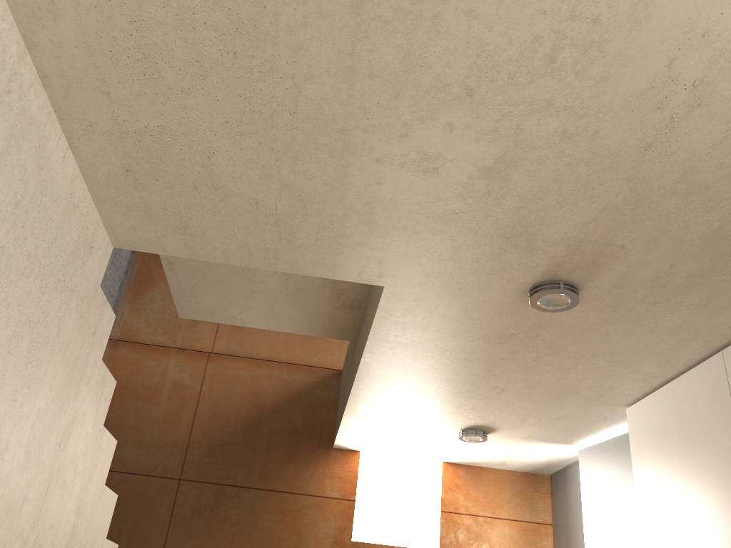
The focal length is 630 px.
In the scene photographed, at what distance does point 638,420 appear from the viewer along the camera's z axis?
10.1ft

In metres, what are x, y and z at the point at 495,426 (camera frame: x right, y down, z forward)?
(0.77, 0.90, 3.73)

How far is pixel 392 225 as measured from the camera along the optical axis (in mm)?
2008

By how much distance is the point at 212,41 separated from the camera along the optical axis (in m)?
1.43

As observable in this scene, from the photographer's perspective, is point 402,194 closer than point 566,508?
Yes

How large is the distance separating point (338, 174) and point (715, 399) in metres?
1.81

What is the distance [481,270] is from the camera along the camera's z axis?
2.19 m

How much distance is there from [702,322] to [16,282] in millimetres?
2284

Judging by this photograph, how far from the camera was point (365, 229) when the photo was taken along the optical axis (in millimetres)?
2040

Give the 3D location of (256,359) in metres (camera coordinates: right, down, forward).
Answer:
(-0.82, 0.65, 4.78)

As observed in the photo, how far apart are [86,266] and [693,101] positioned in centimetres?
181

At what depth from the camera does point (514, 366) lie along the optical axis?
2.91m

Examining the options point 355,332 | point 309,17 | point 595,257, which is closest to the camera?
point 309,17

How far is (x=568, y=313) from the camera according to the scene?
7.91 ft

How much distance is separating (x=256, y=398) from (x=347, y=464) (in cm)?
81

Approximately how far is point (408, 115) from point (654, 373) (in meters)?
1.92

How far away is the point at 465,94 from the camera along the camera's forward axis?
150 centimetres

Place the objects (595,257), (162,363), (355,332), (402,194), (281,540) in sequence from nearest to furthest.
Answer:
1. (402,194)
2. (595,257)
3. (355,332)
4. (281,540)
5. (162,363)

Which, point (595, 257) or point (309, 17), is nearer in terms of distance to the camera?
point (309, 17)

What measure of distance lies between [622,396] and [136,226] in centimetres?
238

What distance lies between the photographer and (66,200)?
1.84 meters

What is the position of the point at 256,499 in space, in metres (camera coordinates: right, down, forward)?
(-0.74, 1.53, 4.31)

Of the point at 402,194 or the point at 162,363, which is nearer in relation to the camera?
the point at 402,194
